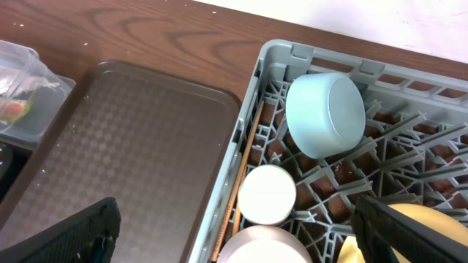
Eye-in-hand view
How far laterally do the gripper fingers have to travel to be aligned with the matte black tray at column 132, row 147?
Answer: 6.5 inches to the left
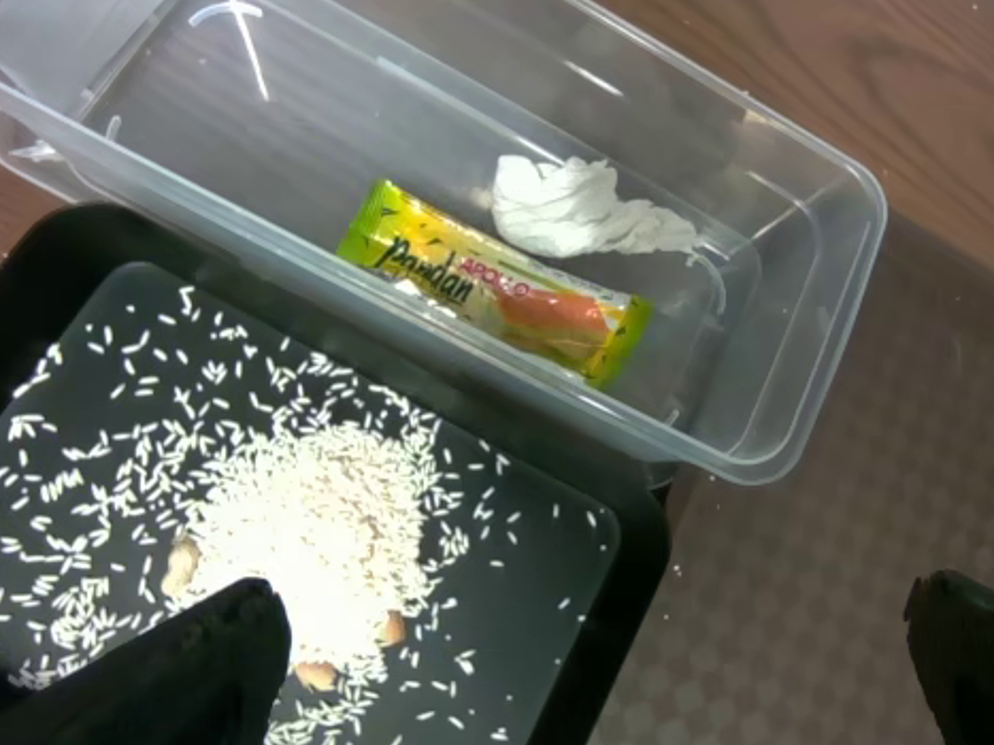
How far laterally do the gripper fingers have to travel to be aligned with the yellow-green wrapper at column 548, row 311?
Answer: 0.8 inches to the left
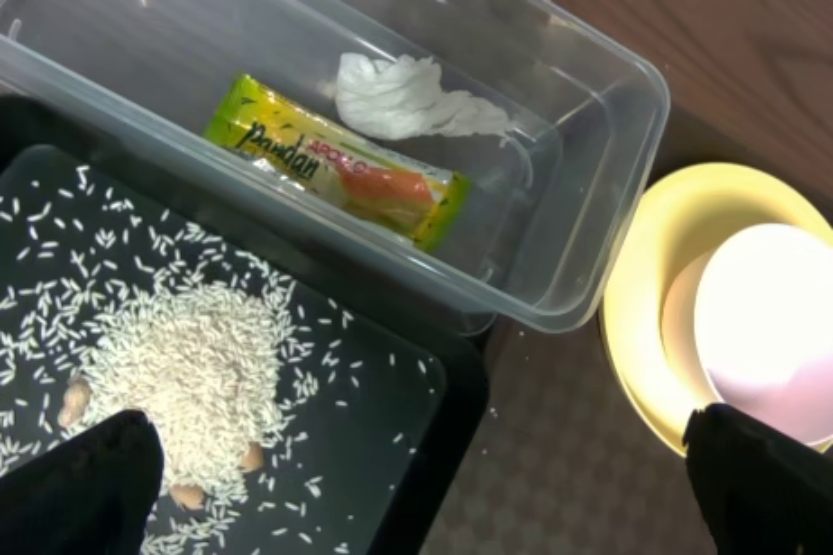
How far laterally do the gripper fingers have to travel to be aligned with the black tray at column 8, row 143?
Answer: 7.8 inches to the left
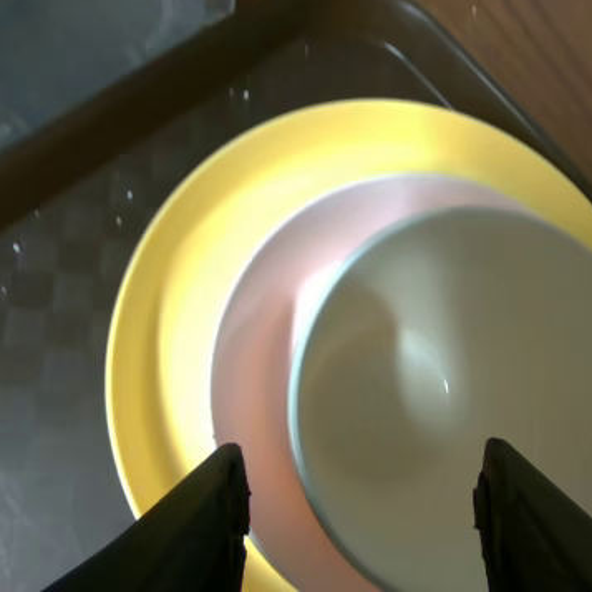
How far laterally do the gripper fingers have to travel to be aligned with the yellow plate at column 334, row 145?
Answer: 0.3 inches to the left
